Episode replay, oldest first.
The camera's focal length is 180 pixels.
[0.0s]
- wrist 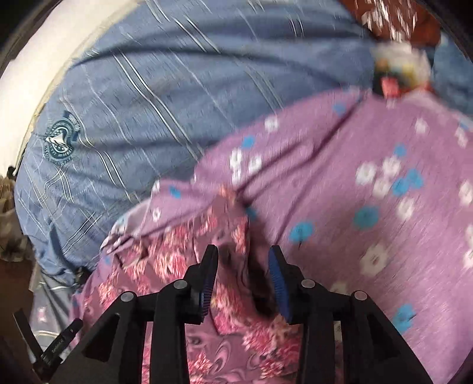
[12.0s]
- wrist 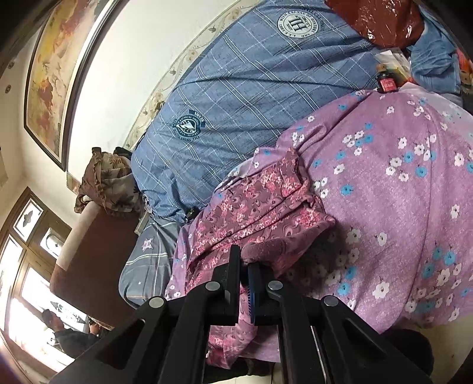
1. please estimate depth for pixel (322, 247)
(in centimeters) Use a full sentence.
The distance between the lens and pixel (322, 247) is 27.4 cm.
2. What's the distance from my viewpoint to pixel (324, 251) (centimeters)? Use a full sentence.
In this image, the depth of pixel (324, 251) is roughly 26.8 cm.
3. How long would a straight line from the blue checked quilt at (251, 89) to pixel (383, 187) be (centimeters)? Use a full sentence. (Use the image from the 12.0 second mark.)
Pixel (383, 187) lies at a distance from the blue checked quilt at (251, 89) of about 46.8 cm.
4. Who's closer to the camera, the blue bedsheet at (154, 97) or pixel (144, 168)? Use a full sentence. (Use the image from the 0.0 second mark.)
Of the blue bedsheet at (154, 97) and pixel (144, 168), nearest the camera position is the blue bedsheet at (154, 97).
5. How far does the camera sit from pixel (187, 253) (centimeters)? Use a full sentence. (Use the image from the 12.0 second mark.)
Pixel (187, 253) is at a depth of 60.5 cm.
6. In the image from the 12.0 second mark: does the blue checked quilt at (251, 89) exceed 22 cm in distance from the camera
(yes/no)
yes
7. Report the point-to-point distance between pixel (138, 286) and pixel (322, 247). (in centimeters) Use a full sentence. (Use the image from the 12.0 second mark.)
In the real scene, pixel (138, 286) and pixel (322, 247) are separated by 69.5 cm, point to point.
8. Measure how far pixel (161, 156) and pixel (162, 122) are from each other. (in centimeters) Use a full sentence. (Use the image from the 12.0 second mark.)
distance from pixel (161, 156) to pixel (162, 122) is roughly 14.9 cm
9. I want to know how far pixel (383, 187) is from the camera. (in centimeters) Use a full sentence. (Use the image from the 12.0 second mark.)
The distance from the camera to pixel (383, 187) is 22.7 cm.
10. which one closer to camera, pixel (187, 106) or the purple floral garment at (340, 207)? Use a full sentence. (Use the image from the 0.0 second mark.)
Of the purple floral garment at (340, 207) and pixel (187, 106), the one nearer the lens is the purple floral garment at (340, 207).
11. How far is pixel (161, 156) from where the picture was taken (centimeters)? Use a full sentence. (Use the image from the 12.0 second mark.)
Pixel (161, 156) is at a depth of 73.6 cm.
